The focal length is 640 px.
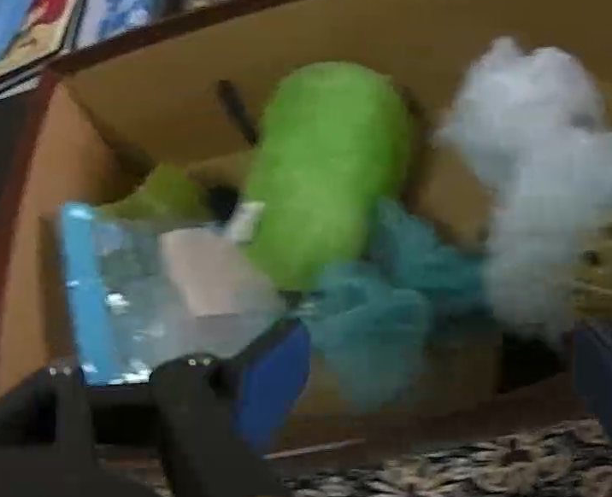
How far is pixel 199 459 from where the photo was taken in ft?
0.251

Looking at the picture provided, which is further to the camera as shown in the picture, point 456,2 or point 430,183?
point 430,183

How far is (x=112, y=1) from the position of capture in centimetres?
56.7

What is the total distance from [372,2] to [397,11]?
15 mm

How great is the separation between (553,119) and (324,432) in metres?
0.175

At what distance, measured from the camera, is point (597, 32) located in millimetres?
319

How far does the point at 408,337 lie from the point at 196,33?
0.191 m

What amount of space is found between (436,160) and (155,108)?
167 millimetres

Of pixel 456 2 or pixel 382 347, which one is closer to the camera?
pixel 382 347

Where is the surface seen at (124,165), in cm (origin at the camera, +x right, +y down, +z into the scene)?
(-11.9, -5.0, 39.9)

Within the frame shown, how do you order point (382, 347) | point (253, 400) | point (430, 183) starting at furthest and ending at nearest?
point (430, 183) → point (382, 347) → point (253, 400)

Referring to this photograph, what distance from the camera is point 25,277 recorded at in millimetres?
284

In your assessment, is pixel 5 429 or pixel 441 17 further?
pixel 441 17

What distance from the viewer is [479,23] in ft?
1.054

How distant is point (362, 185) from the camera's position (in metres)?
0.282

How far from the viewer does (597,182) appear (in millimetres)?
230

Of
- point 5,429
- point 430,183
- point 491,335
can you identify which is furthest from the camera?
point 430,183

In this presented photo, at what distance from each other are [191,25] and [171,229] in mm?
106

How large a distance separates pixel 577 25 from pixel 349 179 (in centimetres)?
16.6

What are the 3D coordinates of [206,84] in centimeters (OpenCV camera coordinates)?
(-5.8, -9.0, 34.9)

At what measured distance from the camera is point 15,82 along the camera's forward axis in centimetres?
53.5

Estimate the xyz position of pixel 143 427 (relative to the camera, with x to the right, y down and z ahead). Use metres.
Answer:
(-0.027, 0.029, 0.099)

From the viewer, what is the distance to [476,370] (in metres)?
0.279
